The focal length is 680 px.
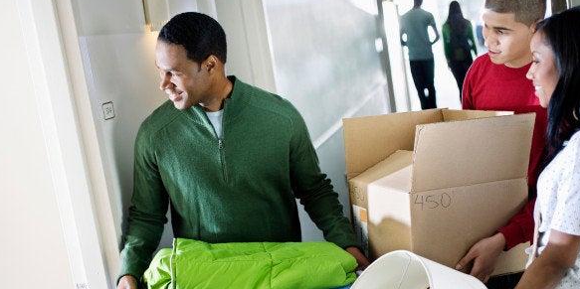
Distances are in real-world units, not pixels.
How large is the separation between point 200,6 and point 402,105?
0.89 metres

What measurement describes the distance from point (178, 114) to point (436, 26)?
1.14 metres

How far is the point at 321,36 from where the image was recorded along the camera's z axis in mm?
2552

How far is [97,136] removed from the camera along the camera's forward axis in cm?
176

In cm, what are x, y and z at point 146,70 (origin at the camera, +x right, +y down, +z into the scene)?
(-44, -23, 209)

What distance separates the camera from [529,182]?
69.5 inches

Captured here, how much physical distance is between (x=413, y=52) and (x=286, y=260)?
1.30m

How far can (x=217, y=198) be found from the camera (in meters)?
1.83

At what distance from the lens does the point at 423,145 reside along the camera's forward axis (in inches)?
60.7

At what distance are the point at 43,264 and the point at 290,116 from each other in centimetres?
90

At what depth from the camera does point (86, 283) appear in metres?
1.83

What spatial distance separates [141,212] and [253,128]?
1.25 feet

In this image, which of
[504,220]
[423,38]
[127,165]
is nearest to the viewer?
[504,220]

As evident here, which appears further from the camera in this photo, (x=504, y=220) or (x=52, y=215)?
(x=52, y=215)

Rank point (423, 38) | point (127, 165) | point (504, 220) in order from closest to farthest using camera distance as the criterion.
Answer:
point (504, 220) → point (127, 165) → point (423, 38)

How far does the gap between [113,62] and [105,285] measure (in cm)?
61

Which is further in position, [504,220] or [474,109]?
[474,109]

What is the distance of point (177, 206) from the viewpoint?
187cm

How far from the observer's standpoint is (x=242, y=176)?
6.00 feet

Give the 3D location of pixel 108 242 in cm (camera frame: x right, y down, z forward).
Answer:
(-48, 26, 182)

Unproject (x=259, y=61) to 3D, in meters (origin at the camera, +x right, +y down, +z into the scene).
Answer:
(-0.11, -0.28, 2.33)

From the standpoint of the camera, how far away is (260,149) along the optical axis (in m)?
1.84
